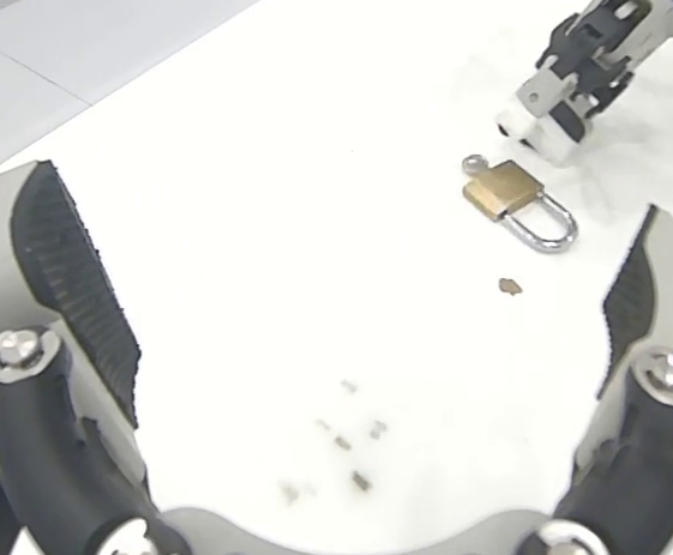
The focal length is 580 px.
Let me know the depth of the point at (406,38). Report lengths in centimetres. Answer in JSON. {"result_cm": 49.3}
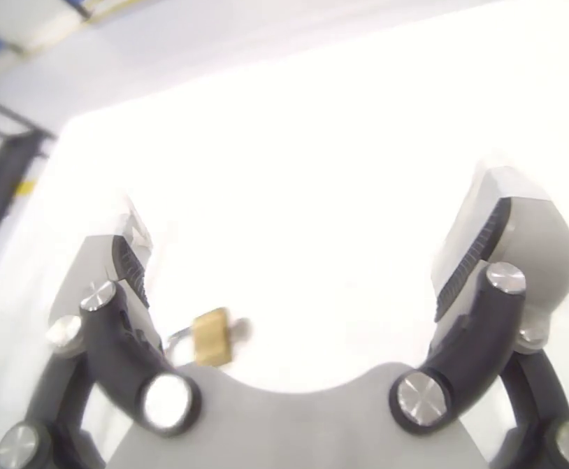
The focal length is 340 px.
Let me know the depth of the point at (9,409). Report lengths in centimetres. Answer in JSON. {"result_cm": 43.4}
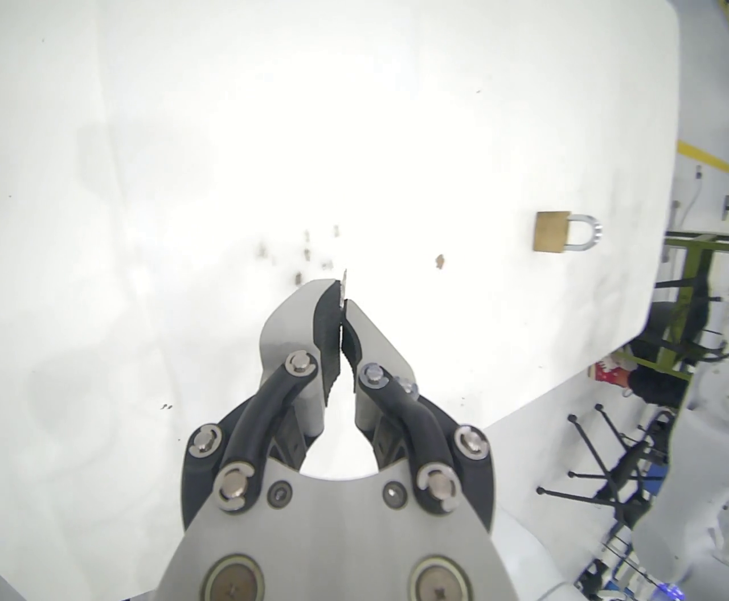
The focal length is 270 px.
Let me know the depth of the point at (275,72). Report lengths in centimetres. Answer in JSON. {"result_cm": 16.3}
